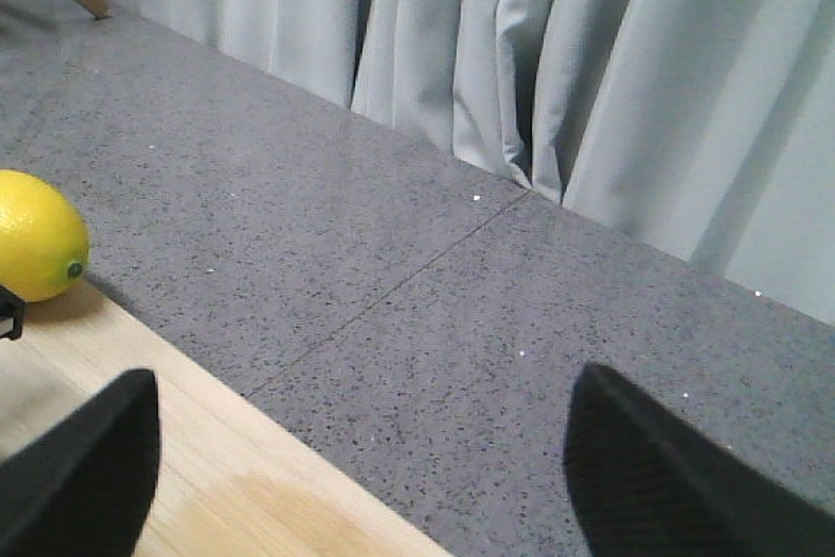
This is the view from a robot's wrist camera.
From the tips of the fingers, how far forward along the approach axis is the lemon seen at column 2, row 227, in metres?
0.221
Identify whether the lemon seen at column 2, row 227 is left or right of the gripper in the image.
left
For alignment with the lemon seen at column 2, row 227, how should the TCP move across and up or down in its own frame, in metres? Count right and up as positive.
-0.174, -0.050
